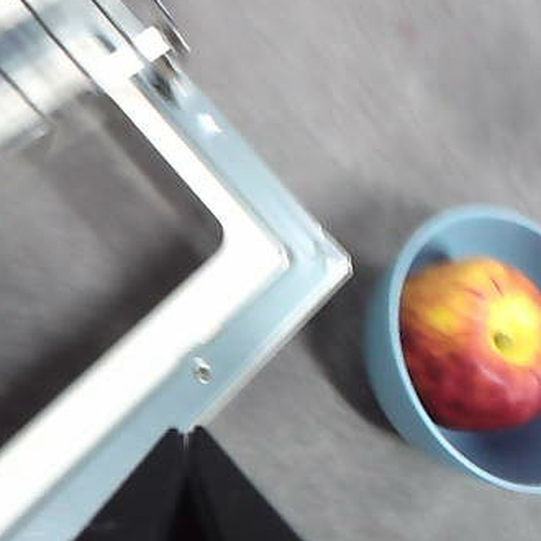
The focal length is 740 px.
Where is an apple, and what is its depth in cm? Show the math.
Position in the image: (482, 341)
Edge pixels: (468, 258), (497, 428)
Size in the image = √((497 − 468)² + (428 − 258)²) = 172 px
Real size ≈ 7.2 cm
Distance from the camera = focal length × real size ÷ size in the image = 740 × 7.2 ÷ 172 = 31.0 cm
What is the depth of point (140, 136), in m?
0.352
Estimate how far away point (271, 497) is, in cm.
32.3
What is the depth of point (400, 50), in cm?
42.7
